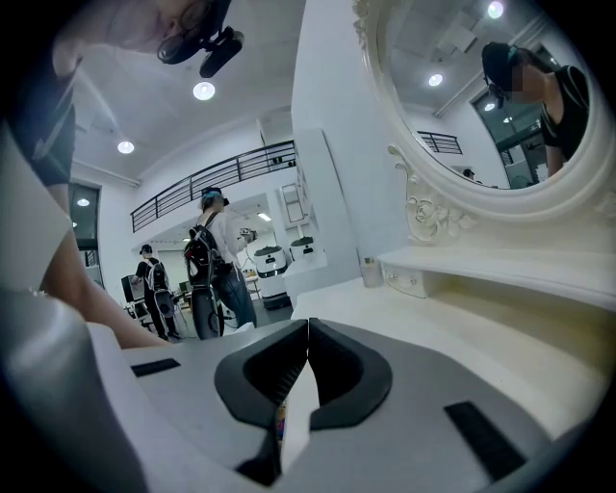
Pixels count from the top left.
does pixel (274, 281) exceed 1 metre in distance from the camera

Yes

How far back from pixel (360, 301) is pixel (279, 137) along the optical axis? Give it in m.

Approximately 3.193 metres

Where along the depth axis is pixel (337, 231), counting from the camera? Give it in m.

Approximately 1.047 metres

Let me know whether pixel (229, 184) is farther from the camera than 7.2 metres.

No

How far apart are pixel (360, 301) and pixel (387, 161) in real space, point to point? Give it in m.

Approximately 0.459 metres

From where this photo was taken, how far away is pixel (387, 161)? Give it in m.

Approximately 0.416 metres

